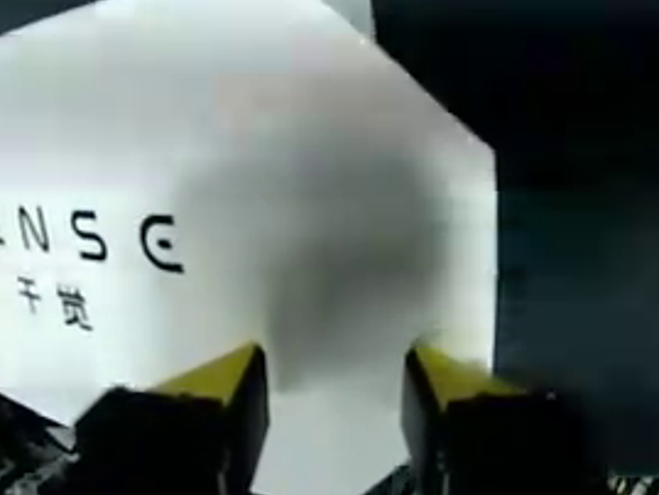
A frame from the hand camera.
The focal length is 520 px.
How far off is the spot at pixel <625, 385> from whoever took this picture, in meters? about 0.154 metres
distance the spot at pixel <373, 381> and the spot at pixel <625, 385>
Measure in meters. about 0.102 metres
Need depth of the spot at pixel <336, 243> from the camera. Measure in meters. about 0.108 metres
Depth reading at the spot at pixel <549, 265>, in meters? about 0.141 metres
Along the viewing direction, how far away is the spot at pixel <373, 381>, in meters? about 0.115 metres
